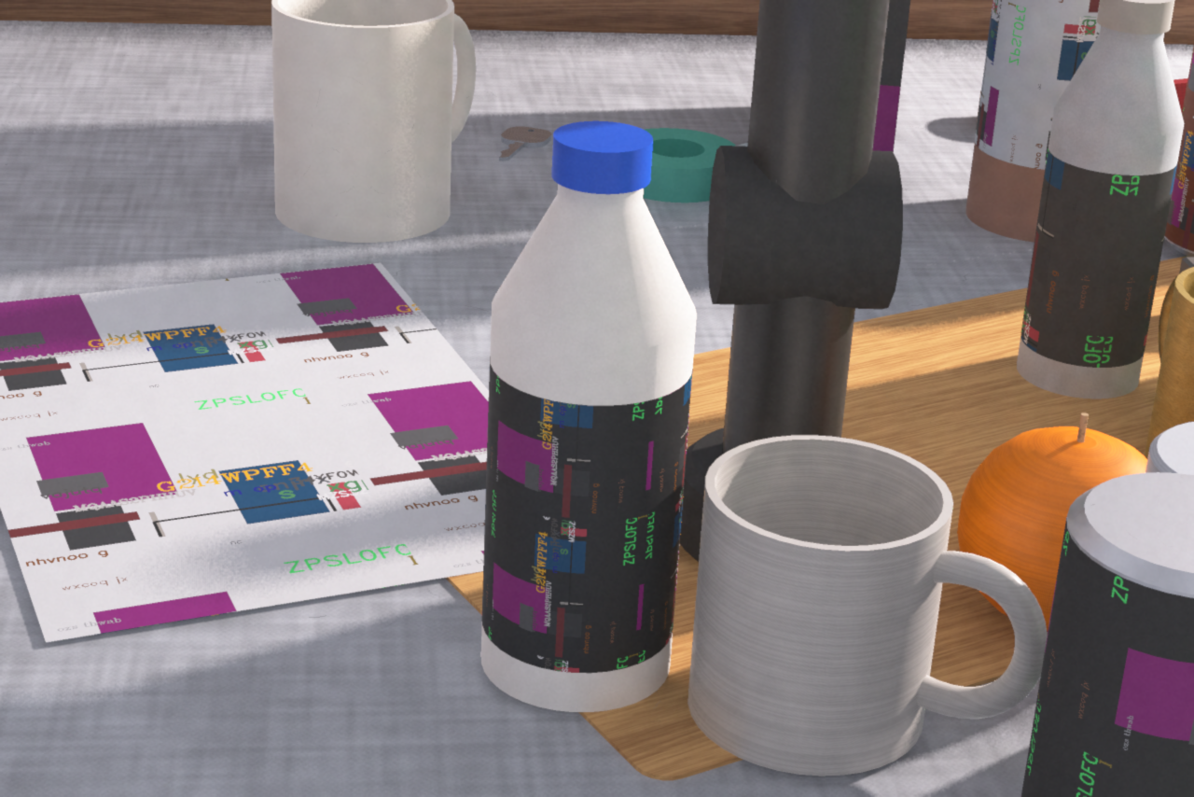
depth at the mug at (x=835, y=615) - 63.7 centimeters
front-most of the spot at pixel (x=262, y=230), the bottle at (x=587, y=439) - the bottle at (x=587, y=439)
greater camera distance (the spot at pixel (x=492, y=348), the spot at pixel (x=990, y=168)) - the spot at pixel (x=990, y=168)
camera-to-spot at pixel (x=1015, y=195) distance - 110.2 centimeters
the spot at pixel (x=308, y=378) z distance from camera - 90.7 centimeters
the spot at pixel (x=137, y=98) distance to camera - 125.3 centimeters
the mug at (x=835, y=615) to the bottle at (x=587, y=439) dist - 9.2 centimeters
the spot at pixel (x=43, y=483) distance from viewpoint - 80.9 centimeters
